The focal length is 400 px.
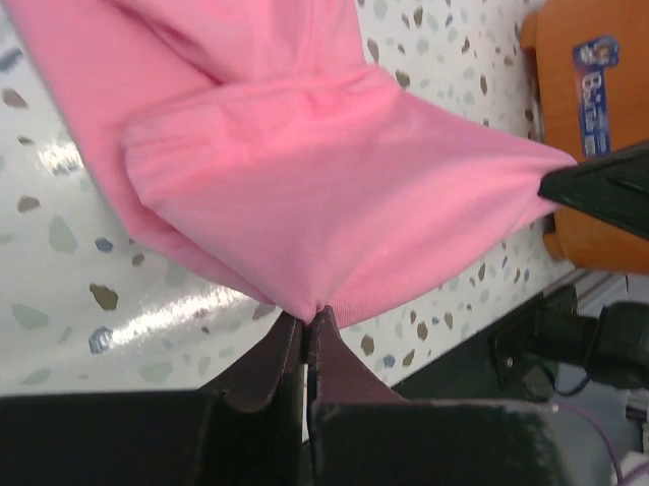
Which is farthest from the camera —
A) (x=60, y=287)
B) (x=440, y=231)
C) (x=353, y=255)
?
(x=60, y=287)

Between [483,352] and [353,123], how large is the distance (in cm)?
30.4

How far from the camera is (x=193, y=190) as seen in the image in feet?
0.773

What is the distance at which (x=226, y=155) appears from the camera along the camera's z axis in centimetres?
25.3

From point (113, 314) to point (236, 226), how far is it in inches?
4.19

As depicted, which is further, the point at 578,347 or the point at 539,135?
the point at 539,135

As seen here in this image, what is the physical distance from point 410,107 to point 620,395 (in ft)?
2.096

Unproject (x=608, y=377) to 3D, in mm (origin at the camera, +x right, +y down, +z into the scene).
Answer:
(291, 138, 395)

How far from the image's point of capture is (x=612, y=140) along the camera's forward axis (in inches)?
16.21

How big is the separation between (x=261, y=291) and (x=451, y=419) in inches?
5.15

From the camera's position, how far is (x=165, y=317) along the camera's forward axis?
0.256 m

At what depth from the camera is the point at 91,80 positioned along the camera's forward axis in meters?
0.227

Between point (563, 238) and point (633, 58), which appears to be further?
point (563, 238)

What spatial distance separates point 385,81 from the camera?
323 mm

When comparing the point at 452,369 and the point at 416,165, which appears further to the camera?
the point at 452,369

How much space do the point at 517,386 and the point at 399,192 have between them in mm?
384

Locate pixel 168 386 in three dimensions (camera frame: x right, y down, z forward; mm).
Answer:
(-102, 94, 257)

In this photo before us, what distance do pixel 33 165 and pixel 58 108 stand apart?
0.035 metres

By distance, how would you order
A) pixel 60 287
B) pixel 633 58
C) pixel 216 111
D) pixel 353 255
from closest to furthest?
pixel 353 255 → pixel 60 287 → pixel 216 111 → pixel 633 58

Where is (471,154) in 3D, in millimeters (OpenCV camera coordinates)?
(89, -54, 237)

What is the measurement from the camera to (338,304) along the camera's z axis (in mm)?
156

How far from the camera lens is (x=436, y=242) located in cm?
19.9

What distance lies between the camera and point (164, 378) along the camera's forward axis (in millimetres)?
255
